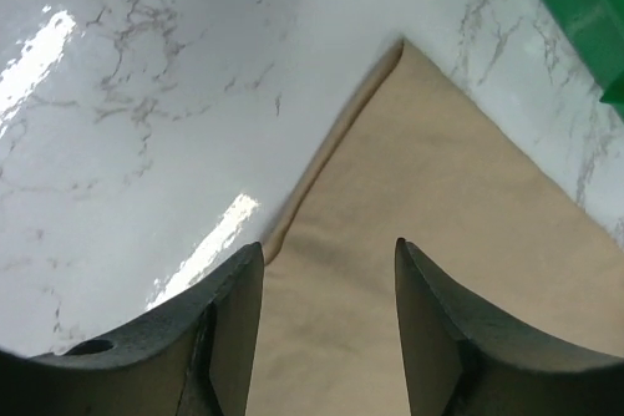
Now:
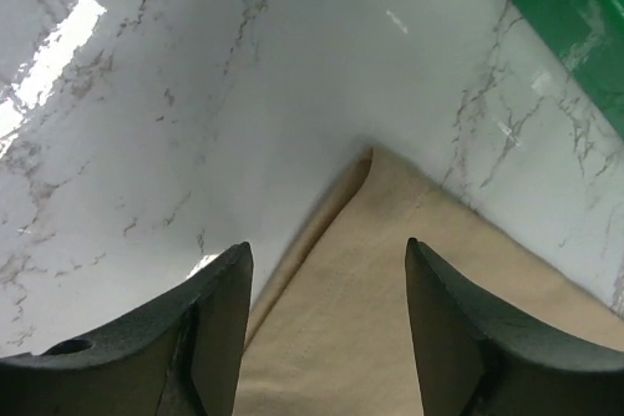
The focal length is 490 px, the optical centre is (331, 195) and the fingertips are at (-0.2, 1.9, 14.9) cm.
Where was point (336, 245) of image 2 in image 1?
[375, 116]
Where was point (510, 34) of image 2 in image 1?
out of view
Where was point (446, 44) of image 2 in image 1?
out of view
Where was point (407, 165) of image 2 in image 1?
[426, 58]
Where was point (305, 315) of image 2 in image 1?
[349, 174]
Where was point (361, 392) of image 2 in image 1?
[385, 253]
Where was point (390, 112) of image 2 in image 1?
[416, 15]
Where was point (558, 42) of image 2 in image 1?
out of view
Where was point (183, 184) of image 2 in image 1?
[269, 56]
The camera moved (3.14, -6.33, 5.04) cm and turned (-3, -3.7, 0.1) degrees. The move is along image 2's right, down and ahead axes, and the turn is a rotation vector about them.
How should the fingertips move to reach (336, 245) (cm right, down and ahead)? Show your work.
Match in image 1: (375, 116)
Lens distortion: small
Corrected for the turn = (375, 116) rotated by (3, 3.7, -0.1) degrees = (408, 89)
Shift in y = 89 - 245 = -156 px
Pixels from centre = 89 - 195 = -106 px
Depth = (focal length · move down - pixels from centre · move ahead) / shift = (490 · (-6.33) - (-106) · 5.04) / (-156) = (-3101.7 - (-534.24)) / (-156) = -2567.46 / (-156) = 16.5 cm
Right of the camera = (x - centre x) · depth / focal length = (336 - 331) · 16.5 / 490 = 0.2 cm
Down from the camera = (y - centre y) · depth / focal length = (245 - 195) · 16.5 / 490 = 1.7 cm
Offset = (right, down, depth) - fingertips = (0.2, 1.7, 16.5) - (-0.2, 1.9, 14.9) = (0.4, -0.2, 1.6) cm
Would closing now pinch that exact spot? maybe
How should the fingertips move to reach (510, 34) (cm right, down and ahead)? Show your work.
Match in image 1: out of view, so can't triangulate
Depth by eye ≈ 15.9 cm
Right of the camera = (x - centre x) · depth / focal length = (510 - 331) · 15.9 / 490 = 5.8 cm
Down from the camera = (y - centre y) · depth / focal length = (34 - 195) · 15.9 / 490 = -5.2 cm
Offset = (right, down, depth) - fingertips = (5.8, -5.2, 15.9) - (-0.2, 1.9, 14.9) = (6.0, -7.1, 1.0) cm
Would closing now pinch that exact spot? no
